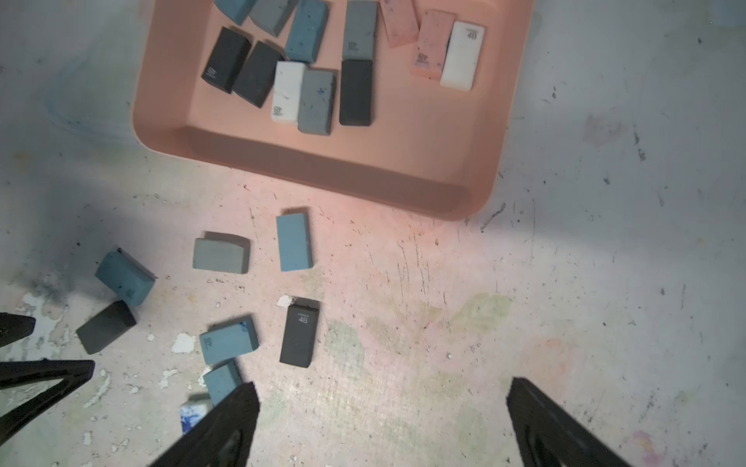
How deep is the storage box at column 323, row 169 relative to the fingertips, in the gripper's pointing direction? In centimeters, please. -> about 16.5 cm
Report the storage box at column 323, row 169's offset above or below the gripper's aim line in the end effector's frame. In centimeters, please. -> 3.7 cm up
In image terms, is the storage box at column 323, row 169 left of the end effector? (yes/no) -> yes
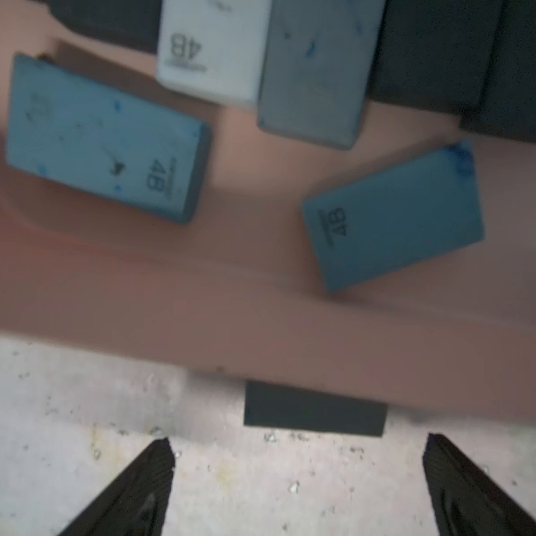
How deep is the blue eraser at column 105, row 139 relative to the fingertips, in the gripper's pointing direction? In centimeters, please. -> about 1.7 cm
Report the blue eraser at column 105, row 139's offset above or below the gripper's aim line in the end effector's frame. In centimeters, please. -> 8.3 cm up
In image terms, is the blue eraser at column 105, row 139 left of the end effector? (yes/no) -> yes
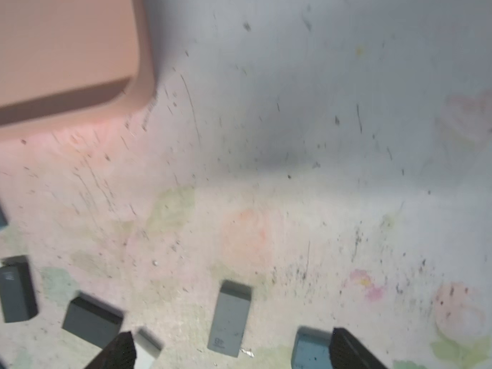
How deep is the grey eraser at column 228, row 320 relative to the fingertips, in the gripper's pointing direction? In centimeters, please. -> about 6.5 cm
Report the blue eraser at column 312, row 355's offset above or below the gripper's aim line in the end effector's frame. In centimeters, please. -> 8.9 cm down
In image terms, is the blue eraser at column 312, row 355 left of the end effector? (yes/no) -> no
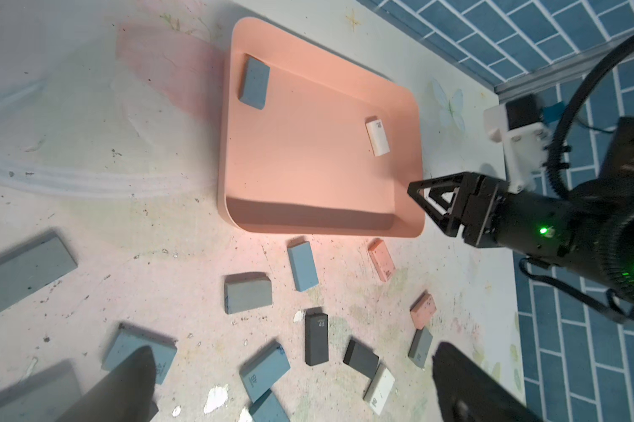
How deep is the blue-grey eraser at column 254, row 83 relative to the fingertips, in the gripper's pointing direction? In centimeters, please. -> about 24.3 cm
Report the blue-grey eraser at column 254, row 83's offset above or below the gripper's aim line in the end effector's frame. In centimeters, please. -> 4.7 cm up
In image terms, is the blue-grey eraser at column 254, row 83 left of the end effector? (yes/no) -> yes
